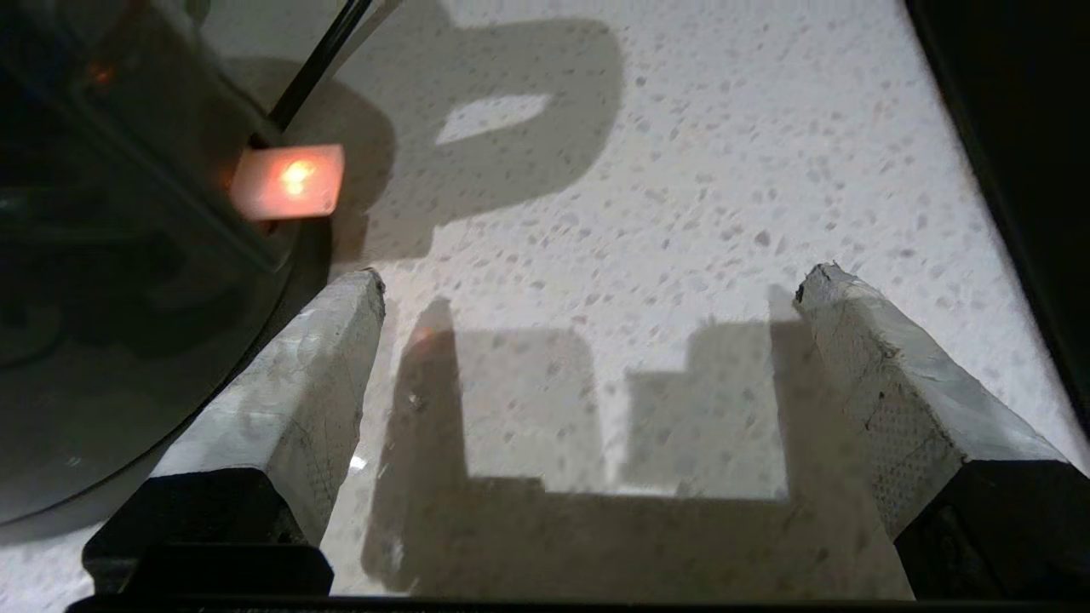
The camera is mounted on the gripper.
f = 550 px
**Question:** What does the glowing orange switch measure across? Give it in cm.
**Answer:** 1.6 cm

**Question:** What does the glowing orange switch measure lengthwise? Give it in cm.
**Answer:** 2.5 cm

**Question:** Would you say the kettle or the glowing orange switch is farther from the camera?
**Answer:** the glowing orange switch

